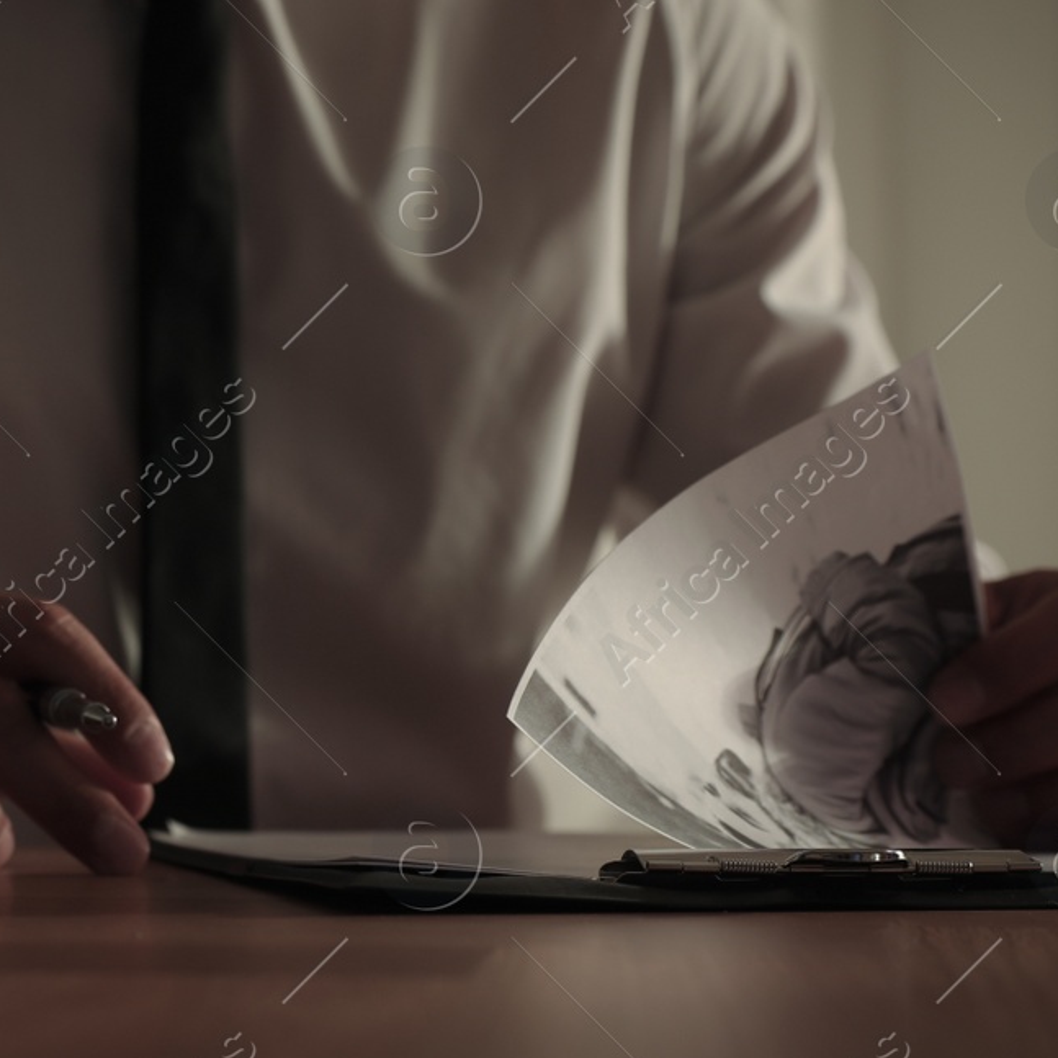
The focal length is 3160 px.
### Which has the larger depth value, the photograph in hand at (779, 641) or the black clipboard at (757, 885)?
I think the photograph in hand.

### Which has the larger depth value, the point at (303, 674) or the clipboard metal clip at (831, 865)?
I think the point at (303, 674).

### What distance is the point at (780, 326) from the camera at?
It's roughly 135.5 centimetres from the lens.

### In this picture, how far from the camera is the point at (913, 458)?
It's about 81.8 centimetres away.

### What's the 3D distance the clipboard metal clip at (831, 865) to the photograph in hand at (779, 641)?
I'd say 11.7 centimetres.

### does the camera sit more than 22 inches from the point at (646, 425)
yes

